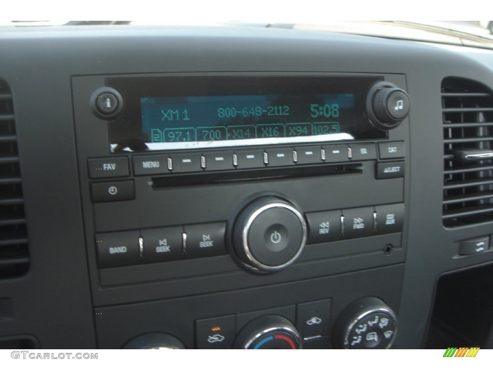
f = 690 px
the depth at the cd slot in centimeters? 41.0 cm
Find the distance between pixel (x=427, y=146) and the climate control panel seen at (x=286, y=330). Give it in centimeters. 15.0 cm
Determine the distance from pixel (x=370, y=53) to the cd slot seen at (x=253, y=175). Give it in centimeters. 10.8 cm
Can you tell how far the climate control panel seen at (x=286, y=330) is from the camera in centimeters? 42.6 cm
